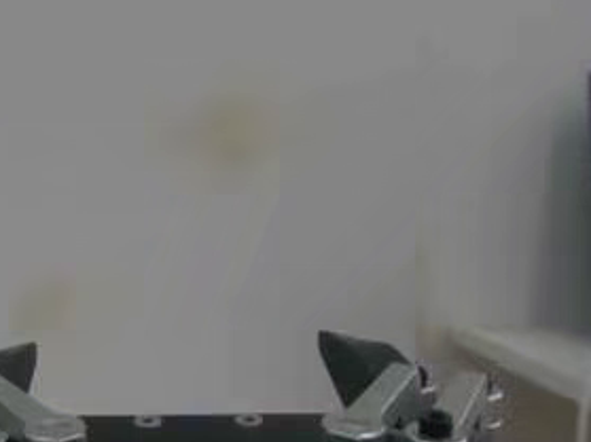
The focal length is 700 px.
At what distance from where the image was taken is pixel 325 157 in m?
0.695

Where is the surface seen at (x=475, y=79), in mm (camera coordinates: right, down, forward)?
(173, -142, 738)

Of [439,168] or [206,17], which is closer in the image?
[206,17]

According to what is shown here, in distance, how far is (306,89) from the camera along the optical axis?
684 mm

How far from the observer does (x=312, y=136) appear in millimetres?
689

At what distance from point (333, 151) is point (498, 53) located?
7.75 inches

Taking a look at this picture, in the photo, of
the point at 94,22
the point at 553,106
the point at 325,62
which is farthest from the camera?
the point at 553,106

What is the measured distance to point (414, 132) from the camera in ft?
2.365

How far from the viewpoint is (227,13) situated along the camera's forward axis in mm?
655

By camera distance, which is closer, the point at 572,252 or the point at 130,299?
the point at 130,299

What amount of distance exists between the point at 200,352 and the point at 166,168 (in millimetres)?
178

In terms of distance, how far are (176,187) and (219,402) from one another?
8.29 inches

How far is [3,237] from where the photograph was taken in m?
0.607

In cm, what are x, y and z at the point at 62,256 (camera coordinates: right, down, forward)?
(-21.5, 3.4, 62.4)

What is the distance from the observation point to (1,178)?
0.603 metres

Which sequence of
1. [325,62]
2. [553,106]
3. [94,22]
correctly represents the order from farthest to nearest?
[553,106] → [325,62] → [94,22]

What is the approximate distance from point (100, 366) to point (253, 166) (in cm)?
23.8

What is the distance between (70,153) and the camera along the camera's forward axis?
0.620 metres

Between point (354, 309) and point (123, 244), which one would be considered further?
point (354, 309)

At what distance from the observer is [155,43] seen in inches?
25.06

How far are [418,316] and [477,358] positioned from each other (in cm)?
7.8

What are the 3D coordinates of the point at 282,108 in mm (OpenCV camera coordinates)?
(-14, -107, 678)

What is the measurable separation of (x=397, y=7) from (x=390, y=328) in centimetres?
31.4
